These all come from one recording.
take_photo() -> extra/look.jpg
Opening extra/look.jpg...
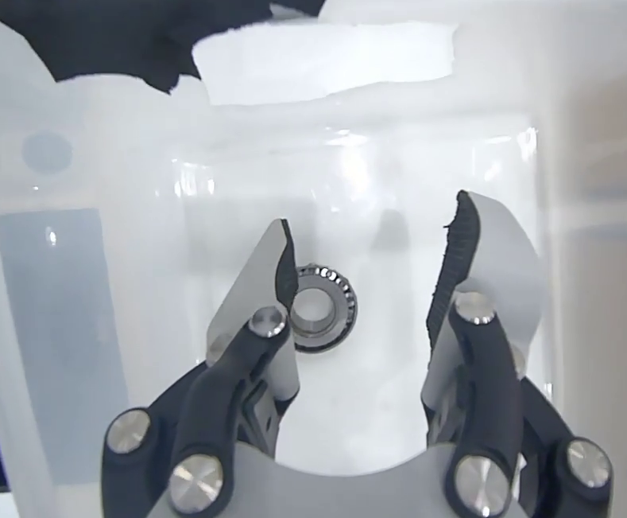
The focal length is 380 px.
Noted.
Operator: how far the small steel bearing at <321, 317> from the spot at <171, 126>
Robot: 0.107 metres
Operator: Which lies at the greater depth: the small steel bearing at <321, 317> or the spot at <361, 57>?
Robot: The small steel bearing at <321, 317>
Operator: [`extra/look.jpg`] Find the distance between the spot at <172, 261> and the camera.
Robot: 0.179 metres
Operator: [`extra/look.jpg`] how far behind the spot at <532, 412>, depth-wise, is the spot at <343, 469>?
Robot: 0.115 metres
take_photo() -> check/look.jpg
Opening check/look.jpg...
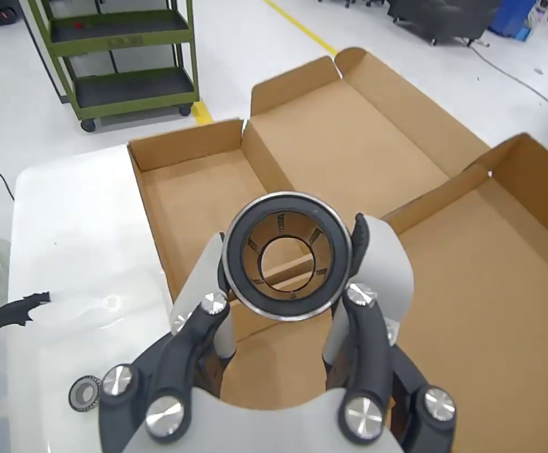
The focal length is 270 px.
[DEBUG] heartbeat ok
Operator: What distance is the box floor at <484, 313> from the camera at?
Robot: 0.252 metres
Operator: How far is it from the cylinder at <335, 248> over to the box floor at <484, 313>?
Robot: 0.250 metres
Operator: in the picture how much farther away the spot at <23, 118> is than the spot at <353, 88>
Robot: 0.934 metres
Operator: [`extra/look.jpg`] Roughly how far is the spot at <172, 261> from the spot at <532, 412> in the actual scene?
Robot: 0.152 metres
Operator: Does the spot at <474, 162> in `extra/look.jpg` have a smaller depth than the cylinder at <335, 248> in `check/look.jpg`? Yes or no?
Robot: No
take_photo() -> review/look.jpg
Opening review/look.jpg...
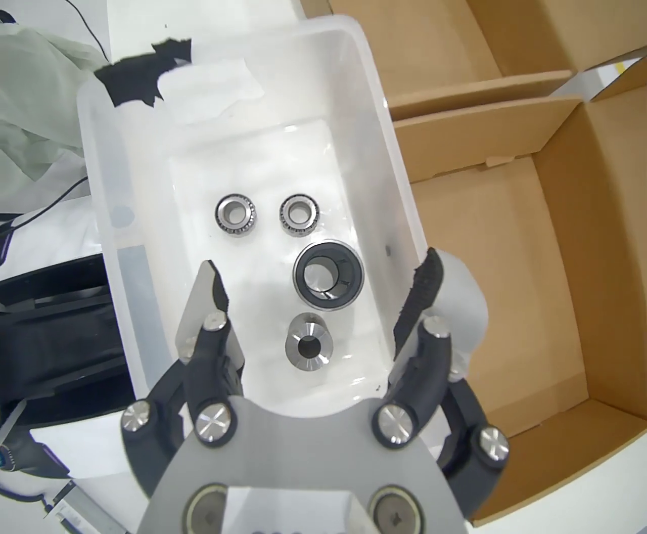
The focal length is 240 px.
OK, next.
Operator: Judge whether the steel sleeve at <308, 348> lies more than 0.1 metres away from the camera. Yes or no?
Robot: Yes
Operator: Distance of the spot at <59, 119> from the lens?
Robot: 0.354 metres
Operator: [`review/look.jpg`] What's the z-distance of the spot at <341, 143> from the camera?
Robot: 0.239 metres
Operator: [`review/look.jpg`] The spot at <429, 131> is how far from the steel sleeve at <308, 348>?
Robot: 0.198 metres
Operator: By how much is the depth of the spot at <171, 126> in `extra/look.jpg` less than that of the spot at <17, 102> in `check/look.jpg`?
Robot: 1.320 metres
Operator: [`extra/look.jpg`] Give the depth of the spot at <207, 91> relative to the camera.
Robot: 0.117 metres
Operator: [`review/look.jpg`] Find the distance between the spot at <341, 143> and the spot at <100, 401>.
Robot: 0.641 metres
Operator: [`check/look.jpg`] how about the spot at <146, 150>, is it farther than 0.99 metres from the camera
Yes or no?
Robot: No
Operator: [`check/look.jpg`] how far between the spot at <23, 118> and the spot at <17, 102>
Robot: 0.198 metres
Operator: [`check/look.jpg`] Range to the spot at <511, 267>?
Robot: 0.252 metres
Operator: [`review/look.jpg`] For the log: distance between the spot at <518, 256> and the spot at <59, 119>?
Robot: 0.676 metres
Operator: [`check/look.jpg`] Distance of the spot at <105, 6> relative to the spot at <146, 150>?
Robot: 1.354 metres
